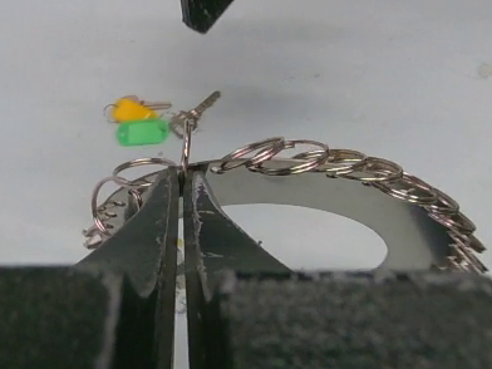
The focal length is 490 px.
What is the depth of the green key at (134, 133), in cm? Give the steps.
Physical size ≈ 4.9 cm
Endpoints: (116, 136), (169, 129)
Size in the image = √((169 − 116)² + (136 − 129)²) = 53 px
Depth = focal length × physical size / size in the image = 490 × 4.9 / 53 = 45.3 cm
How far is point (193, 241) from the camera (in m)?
0.09
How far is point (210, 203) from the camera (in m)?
0.11
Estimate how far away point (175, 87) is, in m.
0.45
